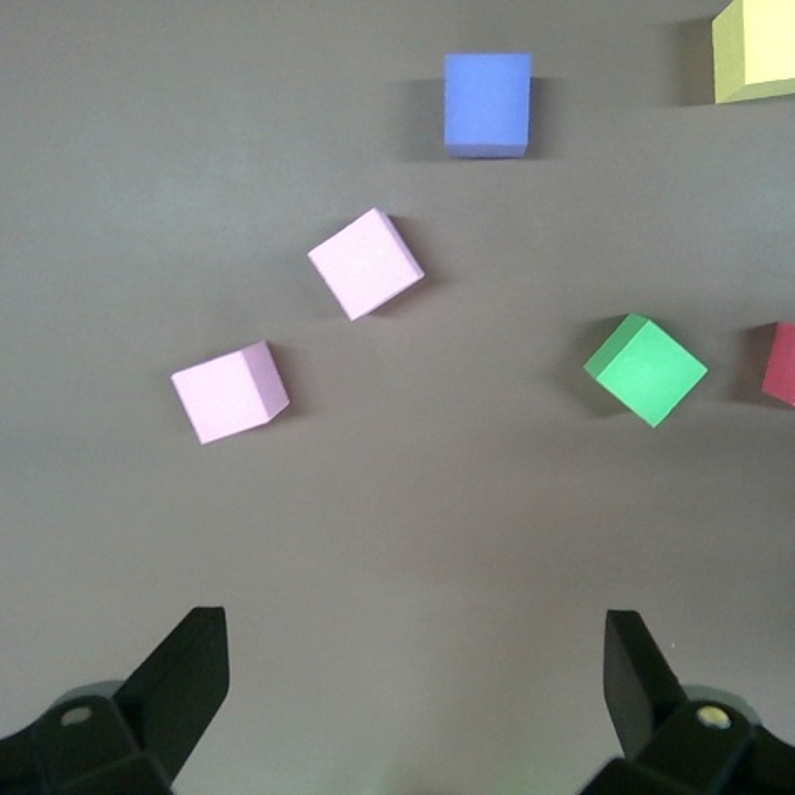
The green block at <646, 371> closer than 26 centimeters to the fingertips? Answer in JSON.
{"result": false}
